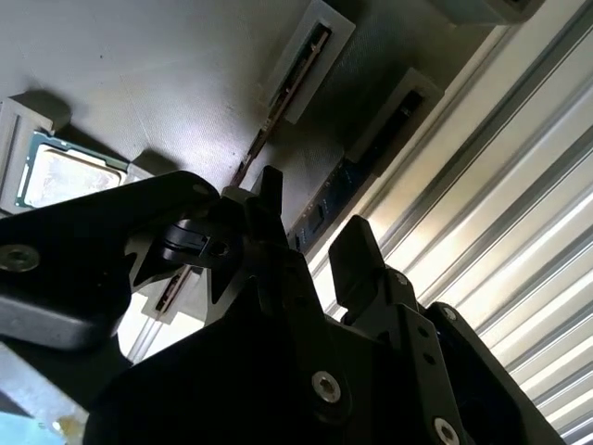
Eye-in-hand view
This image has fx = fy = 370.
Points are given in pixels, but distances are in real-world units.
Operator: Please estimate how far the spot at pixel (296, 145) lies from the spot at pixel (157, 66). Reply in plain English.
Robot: roughly 5.9 cm
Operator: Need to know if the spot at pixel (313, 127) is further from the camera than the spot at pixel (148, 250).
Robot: Yes
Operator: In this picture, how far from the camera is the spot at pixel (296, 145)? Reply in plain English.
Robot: I'd estimate 14.9 cm.
